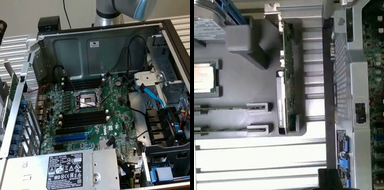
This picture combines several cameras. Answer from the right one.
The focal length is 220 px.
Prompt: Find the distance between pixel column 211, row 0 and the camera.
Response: 9.6 inches

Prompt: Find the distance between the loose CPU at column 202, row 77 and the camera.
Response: 14.8 inches

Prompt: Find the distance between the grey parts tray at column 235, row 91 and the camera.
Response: 15.1 inches

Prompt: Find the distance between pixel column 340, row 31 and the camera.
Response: 8.7 inches

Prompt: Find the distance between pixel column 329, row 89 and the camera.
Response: 14.1 inches

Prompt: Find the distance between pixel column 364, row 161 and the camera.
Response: 7.8 inches

